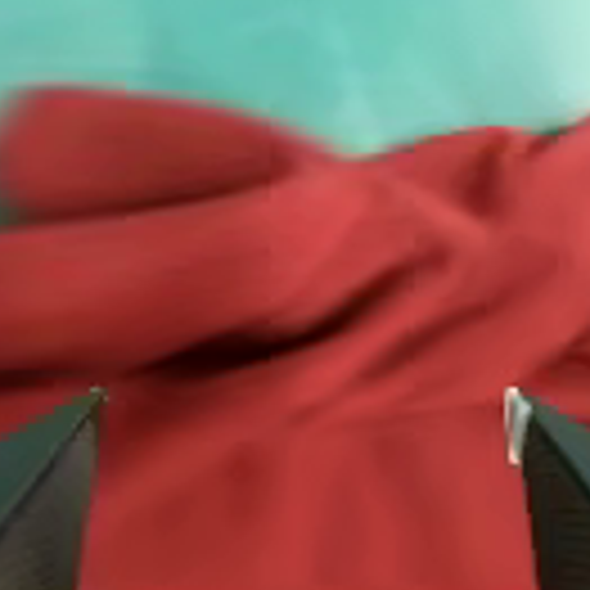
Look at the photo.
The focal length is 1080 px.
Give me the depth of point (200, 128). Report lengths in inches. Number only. 13.5
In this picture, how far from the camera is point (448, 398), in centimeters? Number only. 37.9
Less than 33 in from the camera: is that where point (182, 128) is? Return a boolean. True
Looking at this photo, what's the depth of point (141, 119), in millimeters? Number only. 337
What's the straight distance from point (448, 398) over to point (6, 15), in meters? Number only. 0.196
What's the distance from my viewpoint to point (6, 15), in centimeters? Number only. 34.6
